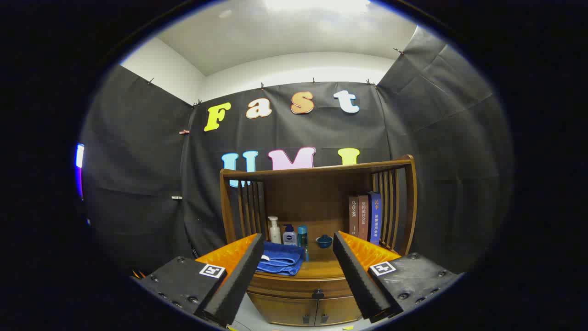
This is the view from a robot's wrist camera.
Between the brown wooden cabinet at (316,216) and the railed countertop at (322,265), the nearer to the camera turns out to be the railed countertop.
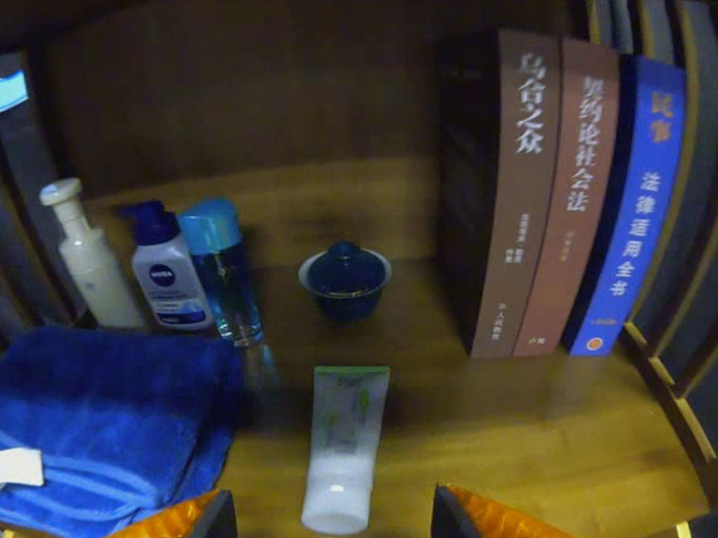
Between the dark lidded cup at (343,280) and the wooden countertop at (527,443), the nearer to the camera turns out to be the wooden countertop.
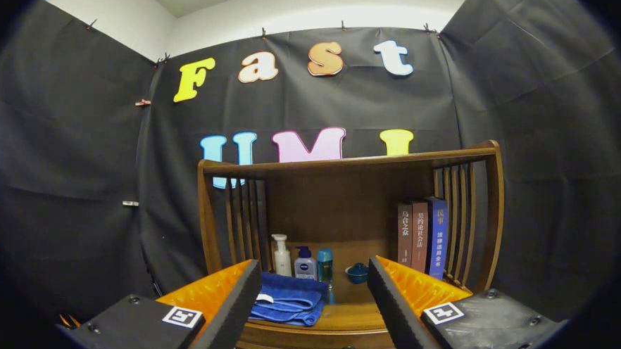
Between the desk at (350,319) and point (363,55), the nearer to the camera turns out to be the desk at (350,319).
